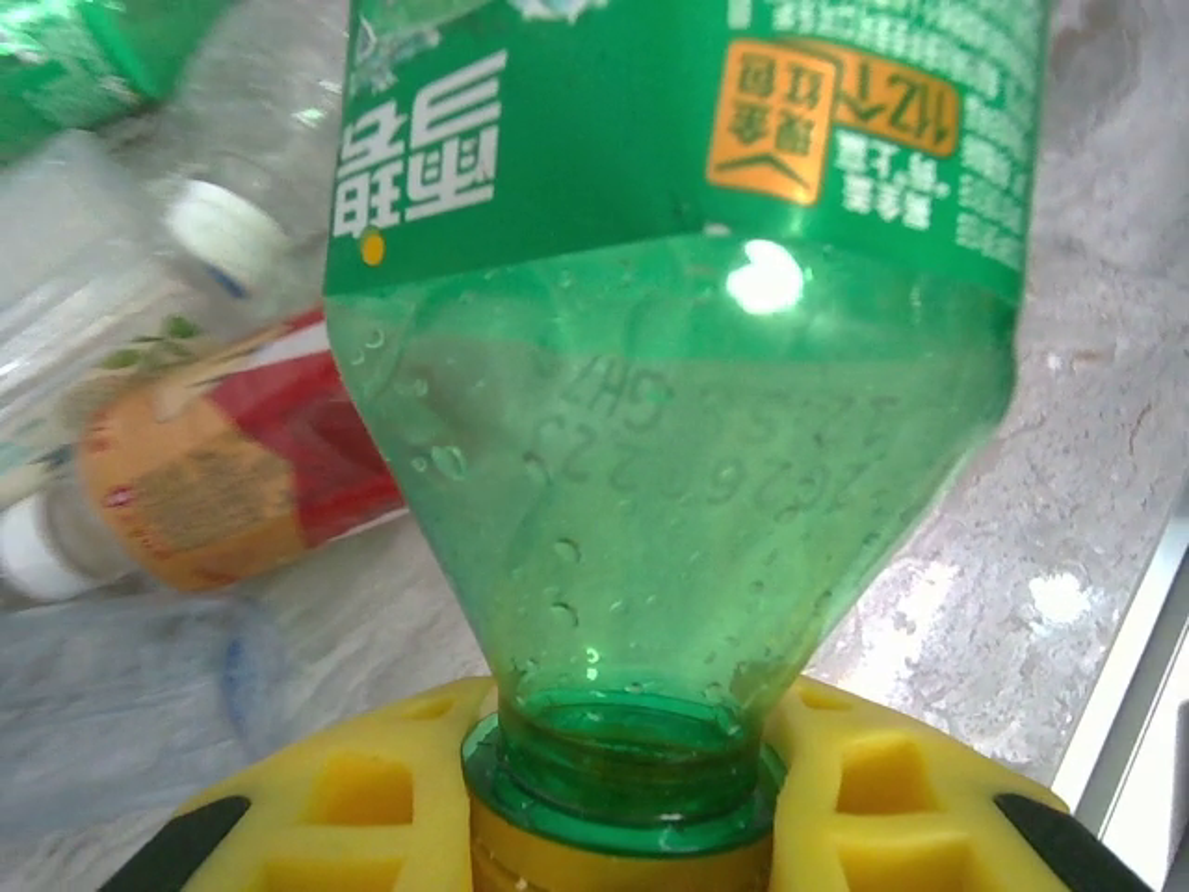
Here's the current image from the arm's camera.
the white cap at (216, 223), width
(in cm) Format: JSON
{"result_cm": 2.0}
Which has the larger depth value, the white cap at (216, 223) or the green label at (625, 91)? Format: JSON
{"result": "white cap"}
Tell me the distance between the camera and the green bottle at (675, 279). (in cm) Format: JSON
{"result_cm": 4.7}
